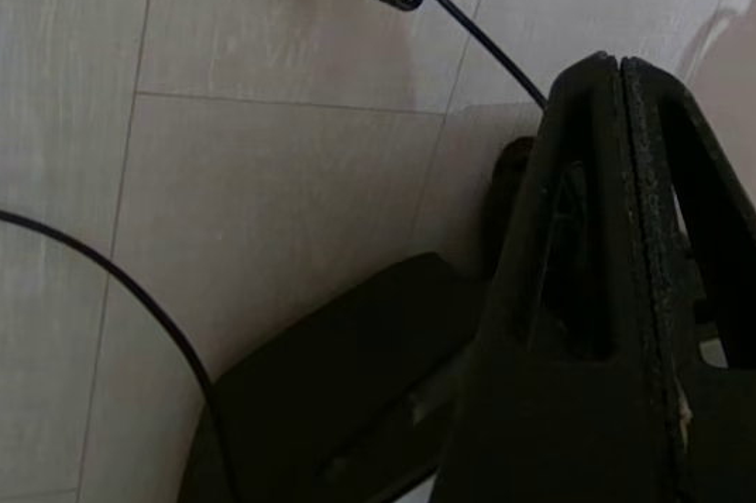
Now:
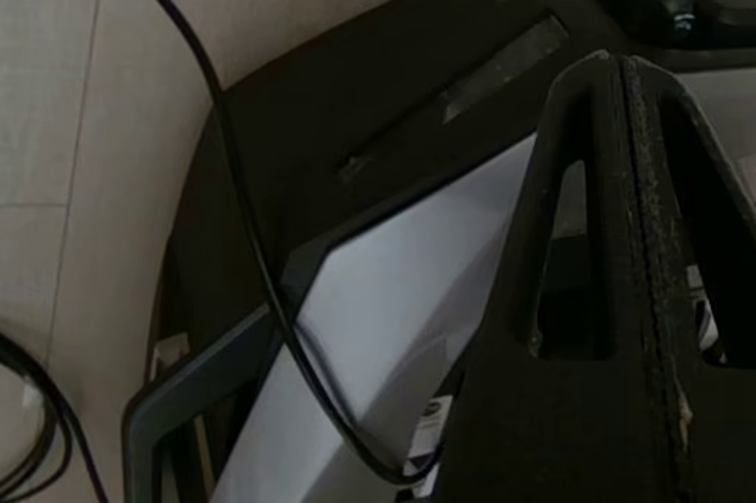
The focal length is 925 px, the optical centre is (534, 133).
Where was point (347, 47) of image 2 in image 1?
[329, 332]
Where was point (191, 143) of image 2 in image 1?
[192, 417]
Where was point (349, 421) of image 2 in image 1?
out of view
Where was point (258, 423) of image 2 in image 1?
out of view
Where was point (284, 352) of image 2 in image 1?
out of view
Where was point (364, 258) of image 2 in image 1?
out of view
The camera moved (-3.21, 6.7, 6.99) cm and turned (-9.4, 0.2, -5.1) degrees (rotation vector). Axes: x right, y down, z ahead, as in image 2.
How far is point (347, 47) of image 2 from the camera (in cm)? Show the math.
Same point in image 1: (329, 332)
Lens distortion: small
Corrected for the turn = (329, 332) rotated by (9.4, -0.2, 5.1) degrees = (320, 159)
Disparity in y = 159 − 47 = 112 px
Pixels from centre = 159 − 133 = 26 px
Depth = (focal length × move down − pixels from centre × move ahead) ÷ disparity = (925 × 6.7 − 26 × 6.99) ÷ 112 = (6197.5 − 181.74) ÷ 112 = 6015.76 ÷ 112 = 53.7 cm
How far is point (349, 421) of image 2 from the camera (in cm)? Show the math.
Same point in image 1: out of view, so can't triangulate
Estimated depth ≈ 46.2 cm
